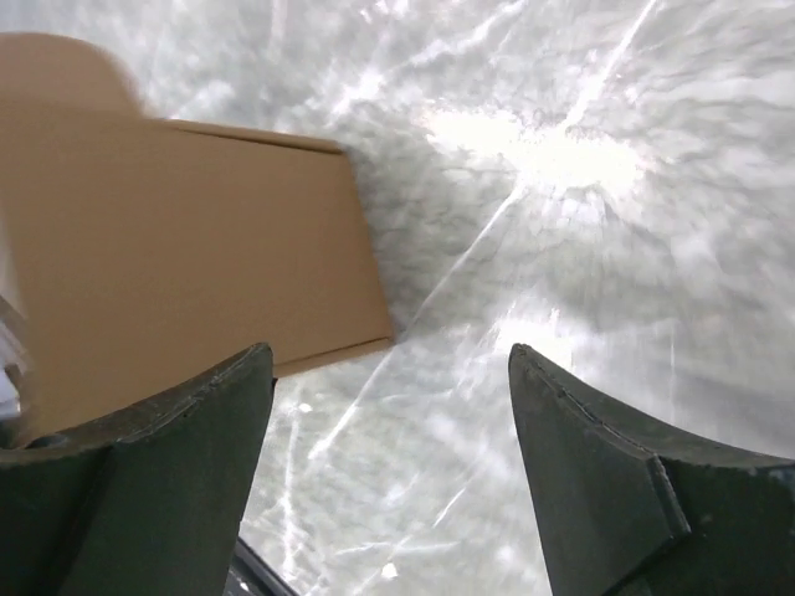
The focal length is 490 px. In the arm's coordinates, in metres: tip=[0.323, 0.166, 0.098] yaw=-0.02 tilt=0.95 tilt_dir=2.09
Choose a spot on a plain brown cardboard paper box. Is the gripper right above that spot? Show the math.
Plain brown cardboard paper box: at (175, 245)
Where the gripper would land: (512, 320)
Error right in the image ≈ -0.085 m
Error up in the image ≈ 0.033 m
Image right, in the arm's axes = (cos(yaw), sin(yaw)) = (cos(-0.02), sin(-0.02)) = (1.000, -0.020)
Image up, in the arm's axes = (-sin(yaw), cos(yaw)) = (0.020, 1.000)
Move = error right × image right + error up × image up = -0.085 × (1.000, -0.020) + 0.033 × (0.020, 1.000) = (-0.084, 0.035) m
Goal = tip + move = (0.323, 0.166) + (-0.084, 0.035) = (0.239, 0.201) m
Distance to move = √((-0.084)² + 0.035²) = 0.091 m
Lined up (within 0.02 m)? 0.091 ≥ 0.02, so no
